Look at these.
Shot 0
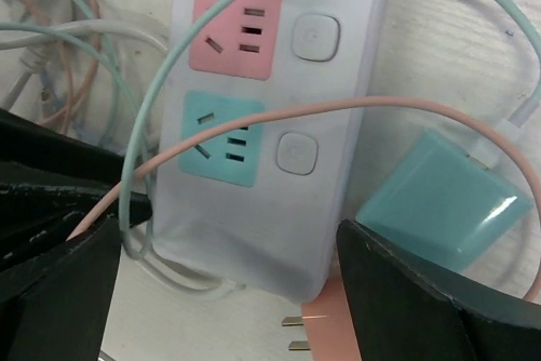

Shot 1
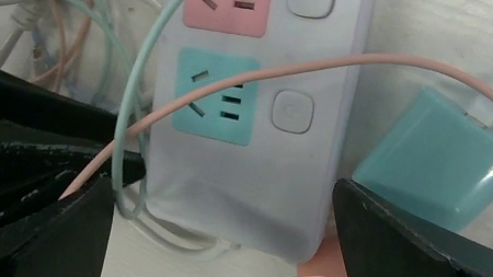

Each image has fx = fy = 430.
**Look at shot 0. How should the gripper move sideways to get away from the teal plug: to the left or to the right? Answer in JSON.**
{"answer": "left"}

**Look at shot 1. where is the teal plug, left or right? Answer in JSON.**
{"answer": "right"}

